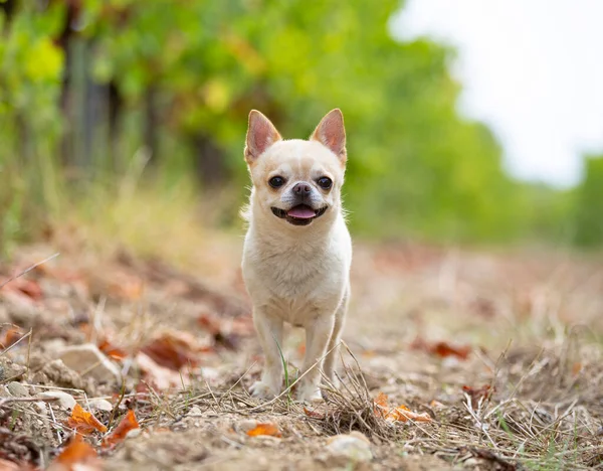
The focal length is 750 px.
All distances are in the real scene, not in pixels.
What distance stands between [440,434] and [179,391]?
1.18 m

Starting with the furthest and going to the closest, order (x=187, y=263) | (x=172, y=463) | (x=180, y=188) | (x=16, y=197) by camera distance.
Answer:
(x=180, y=188)
(x=187, y=263)
(x=16, y=197)
(x=172, y=463)

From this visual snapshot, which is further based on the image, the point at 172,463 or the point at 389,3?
the point at 389,3

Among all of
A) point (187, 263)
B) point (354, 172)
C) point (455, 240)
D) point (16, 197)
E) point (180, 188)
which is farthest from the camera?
point (455, 240)

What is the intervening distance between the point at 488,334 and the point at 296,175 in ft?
12.8

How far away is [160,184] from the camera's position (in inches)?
416

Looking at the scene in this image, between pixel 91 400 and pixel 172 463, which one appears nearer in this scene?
pixel 172 463

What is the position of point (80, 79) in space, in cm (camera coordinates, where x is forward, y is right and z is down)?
(938, -277, -196)

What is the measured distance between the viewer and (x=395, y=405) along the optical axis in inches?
141

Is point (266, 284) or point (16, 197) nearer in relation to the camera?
point (266, 284)

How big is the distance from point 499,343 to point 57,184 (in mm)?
4729

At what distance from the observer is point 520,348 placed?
17.0 feet

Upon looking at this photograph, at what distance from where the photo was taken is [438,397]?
3.97 meters

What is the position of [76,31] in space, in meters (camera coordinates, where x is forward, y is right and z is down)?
(8.37, -2.51, -2.28)

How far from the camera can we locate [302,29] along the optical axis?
49.6ft

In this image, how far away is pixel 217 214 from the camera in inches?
472

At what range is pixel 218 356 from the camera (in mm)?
4977

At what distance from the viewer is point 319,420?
9.97 ft

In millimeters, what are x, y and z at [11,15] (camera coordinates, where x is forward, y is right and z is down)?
(7012, -2716, -2057)

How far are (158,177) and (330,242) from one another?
327 inches

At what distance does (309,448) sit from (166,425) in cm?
56

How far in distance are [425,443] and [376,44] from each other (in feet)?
69.9

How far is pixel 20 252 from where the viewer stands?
6.18 m
